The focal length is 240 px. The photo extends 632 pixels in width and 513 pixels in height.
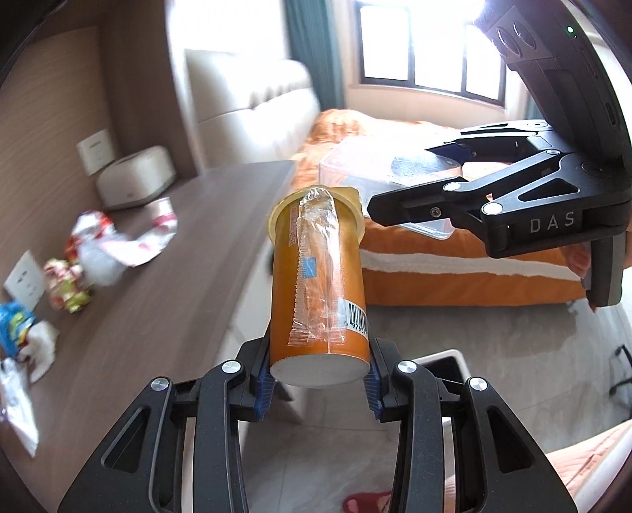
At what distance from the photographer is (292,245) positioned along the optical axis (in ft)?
0.33

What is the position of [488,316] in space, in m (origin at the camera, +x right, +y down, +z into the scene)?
(0.884, 0.270, 0.998)

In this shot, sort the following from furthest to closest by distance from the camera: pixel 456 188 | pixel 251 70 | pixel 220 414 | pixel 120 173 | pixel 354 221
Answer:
1. pixel 251 70
2. pixel 120 173
3. pixel 354 221
4. pixel 456 188
5. pixel 220 414

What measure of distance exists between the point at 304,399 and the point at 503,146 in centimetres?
86.4

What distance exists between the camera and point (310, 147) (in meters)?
1.25

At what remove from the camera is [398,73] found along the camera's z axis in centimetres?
175.6

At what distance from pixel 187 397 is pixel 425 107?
266.4 centimetres

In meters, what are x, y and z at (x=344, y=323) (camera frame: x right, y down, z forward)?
(0.009, 0.020, 0.080)

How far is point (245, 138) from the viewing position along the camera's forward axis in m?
0.67

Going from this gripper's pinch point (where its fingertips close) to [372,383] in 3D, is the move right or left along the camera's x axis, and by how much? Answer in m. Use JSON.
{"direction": "right", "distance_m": 0.020}

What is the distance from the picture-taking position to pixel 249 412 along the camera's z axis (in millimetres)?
65

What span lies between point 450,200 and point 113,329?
0.30 metres

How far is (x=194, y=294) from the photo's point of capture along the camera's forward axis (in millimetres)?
211

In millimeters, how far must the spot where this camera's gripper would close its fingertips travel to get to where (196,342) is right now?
111

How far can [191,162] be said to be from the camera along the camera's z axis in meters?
0.42

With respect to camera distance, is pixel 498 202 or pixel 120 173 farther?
pixel 120 173

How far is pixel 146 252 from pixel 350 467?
885 millimetres

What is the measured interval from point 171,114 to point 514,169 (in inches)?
20.57

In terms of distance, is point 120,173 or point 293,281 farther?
point 120,173

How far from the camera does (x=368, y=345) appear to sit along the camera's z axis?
0.09m

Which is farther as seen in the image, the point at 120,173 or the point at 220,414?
the point at 120,173

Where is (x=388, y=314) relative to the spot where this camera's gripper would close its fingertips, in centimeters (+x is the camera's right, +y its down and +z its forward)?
(33.7, 20.2, 95.4)

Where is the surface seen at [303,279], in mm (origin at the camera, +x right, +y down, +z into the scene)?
(-5, 6, 89)

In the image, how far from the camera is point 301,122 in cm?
124.5

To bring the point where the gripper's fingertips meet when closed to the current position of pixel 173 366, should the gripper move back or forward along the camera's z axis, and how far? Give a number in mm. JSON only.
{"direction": "forward", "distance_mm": 27}

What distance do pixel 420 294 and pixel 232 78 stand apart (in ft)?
3.40

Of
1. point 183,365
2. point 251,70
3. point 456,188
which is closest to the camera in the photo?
point 456,188
